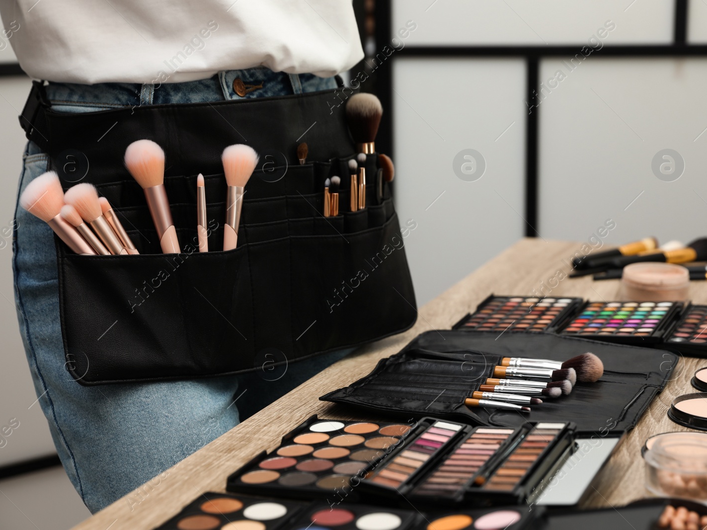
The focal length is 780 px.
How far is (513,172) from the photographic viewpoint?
2.37 metres

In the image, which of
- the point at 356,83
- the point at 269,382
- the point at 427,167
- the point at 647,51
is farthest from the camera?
the point at 427,167

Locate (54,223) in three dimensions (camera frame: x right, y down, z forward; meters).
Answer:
(-0.28, -0.04, 0.73)

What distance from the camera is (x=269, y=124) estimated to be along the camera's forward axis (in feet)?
2.71

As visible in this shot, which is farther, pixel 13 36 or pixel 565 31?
pixel 565 31

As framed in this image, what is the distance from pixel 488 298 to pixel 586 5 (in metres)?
1.39

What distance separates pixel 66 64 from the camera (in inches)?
29.6

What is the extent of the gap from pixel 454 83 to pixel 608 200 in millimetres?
586

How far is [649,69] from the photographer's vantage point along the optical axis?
83.0 inches

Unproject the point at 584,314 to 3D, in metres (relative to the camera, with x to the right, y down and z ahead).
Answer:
(0.31, 0.07, 1.03)

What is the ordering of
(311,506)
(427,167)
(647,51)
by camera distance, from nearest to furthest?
(311,506) < (647,51) < (427,167)

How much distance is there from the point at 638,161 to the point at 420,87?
70 centimetres

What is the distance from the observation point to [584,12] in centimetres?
217

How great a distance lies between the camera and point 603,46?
2.16 meters

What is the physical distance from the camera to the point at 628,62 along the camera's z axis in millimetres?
2141

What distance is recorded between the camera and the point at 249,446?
687 mm

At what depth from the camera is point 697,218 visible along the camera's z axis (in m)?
2.12

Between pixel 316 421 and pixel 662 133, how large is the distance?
1.73 metres

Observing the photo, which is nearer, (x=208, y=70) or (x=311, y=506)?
(x=311, y=506)

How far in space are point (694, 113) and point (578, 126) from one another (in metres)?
0.31

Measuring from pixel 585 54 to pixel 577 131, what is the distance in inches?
8.4

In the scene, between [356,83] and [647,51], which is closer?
[356,83]

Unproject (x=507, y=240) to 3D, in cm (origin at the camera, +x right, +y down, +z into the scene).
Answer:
(48, -8, 242)
